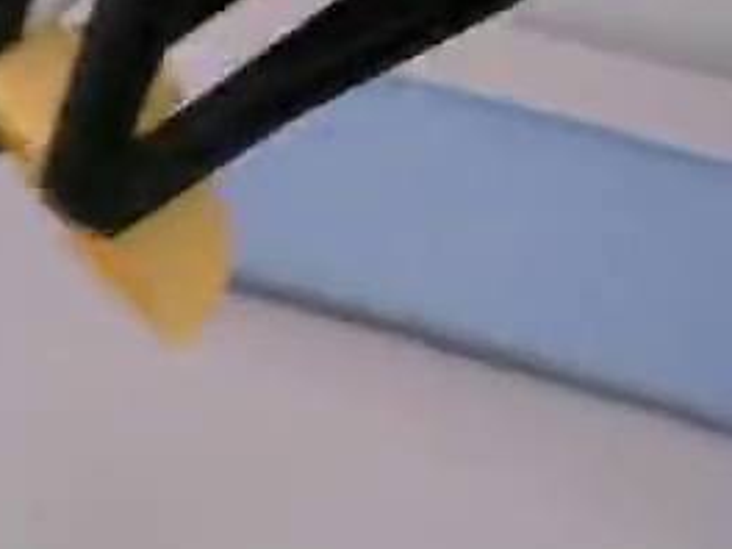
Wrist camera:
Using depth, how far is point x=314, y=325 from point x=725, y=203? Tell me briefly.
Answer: Approximately 328 mm.
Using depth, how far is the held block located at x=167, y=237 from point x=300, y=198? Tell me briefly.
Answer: Approximately 474 mm.
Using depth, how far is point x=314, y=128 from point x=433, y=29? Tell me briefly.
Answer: Approximately 561 mm.
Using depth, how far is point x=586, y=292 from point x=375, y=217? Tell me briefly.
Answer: Approximately 128 mm.
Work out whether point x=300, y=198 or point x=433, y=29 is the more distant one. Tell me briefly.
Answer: Looks like point x=300, y=198.
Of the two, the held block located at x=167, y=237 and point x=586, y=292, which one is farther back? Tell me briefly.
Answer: Probably point x=586, y=292.
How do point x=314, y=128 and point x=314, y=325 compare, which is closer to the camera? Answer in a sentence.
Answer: Point x=314, y=325 is closest.
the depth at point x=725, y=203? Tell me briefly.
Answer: Estimated at 744 mm.
